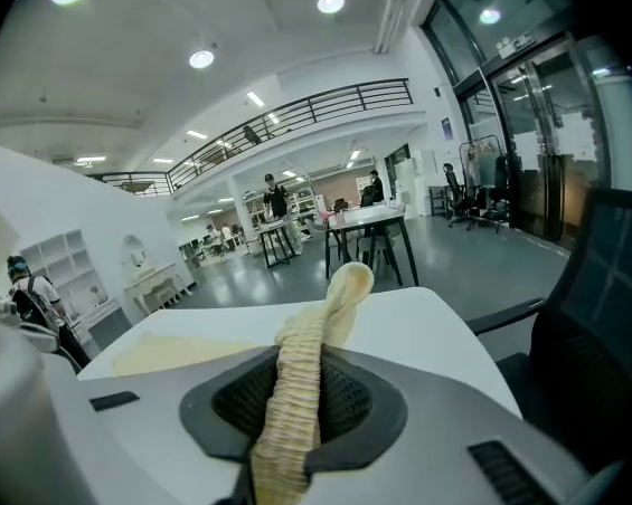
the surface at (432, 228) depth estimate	3135 mm.
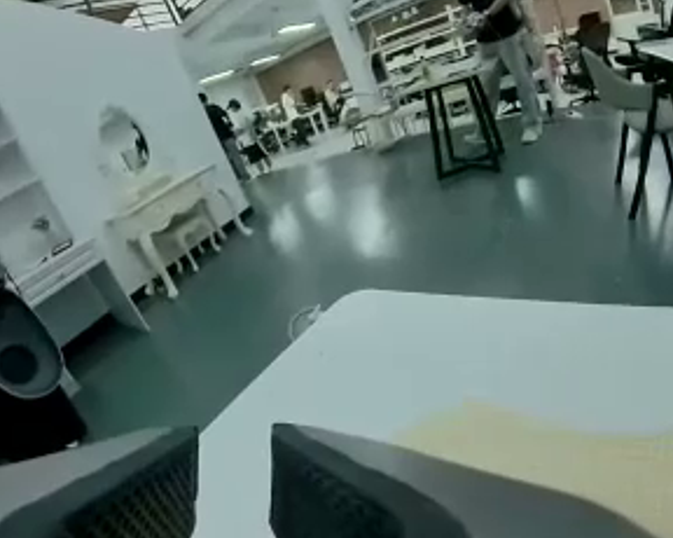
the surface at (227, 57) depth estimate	4992 mm.
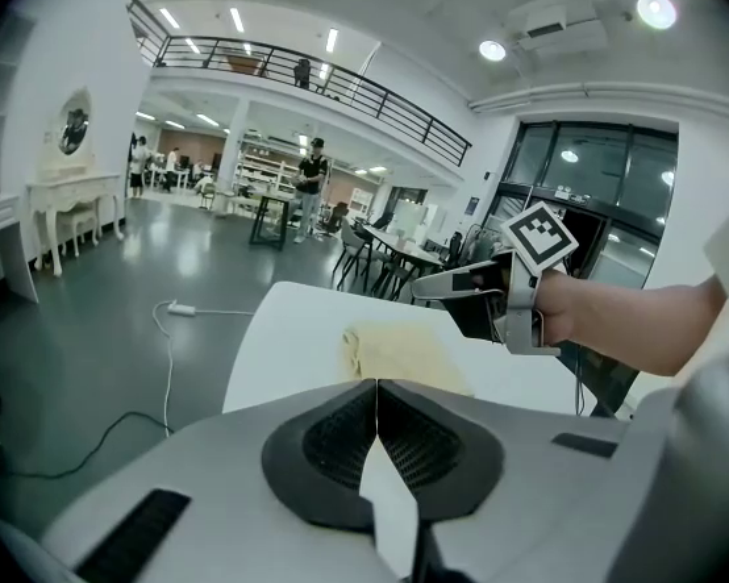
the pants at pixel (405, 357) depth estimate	410 mm.
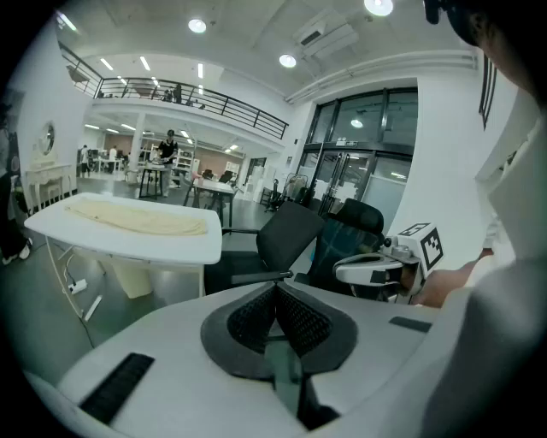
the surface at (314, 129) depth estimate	4229 mm.
